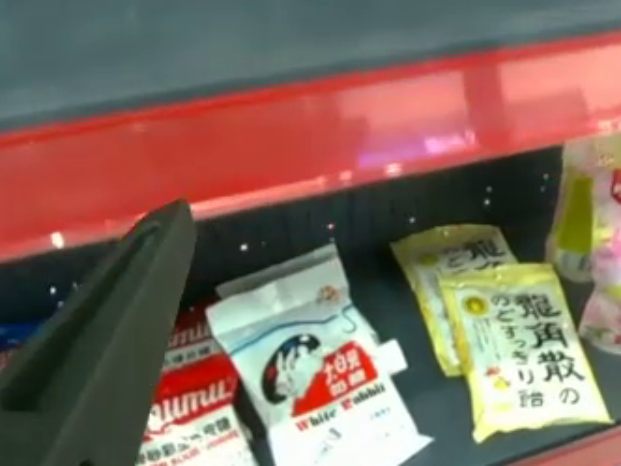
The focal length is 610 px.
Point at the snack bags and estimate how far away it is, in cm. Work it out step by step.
Pixel: (520, 354)
Edge pixels: (461, 363), (576, 337)
Size in pixels = √((576 - 461)² + (363 - 337)²) = 118 px
Actual size ≈ 12.4 cm
Distance from the camera = focal length × actual size / size in pixels = 610 × 12.4 / 118 = 64.1 cm
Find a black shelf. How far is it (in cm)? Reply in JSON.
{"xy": [352, 120], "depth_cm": 22.1}
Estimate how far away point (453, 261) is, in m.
0.689
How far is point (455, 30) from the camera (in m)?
0.233
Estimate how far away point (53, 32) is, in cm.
24.0
